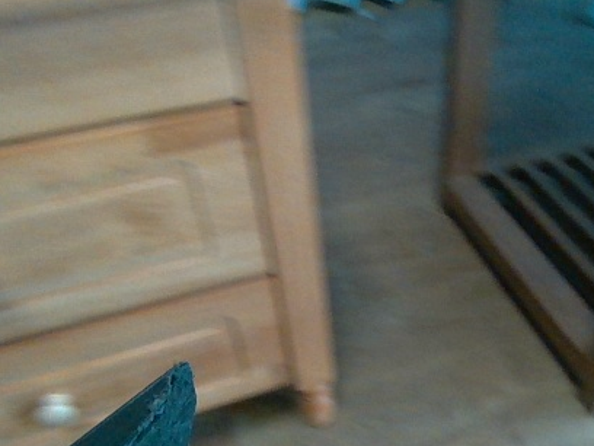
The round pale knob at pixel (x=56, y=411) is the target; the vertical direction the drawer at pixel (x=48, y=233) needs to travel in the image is down.
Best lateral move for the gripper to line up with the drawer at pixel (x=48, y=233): left.
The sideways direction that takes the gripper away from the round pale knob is right.
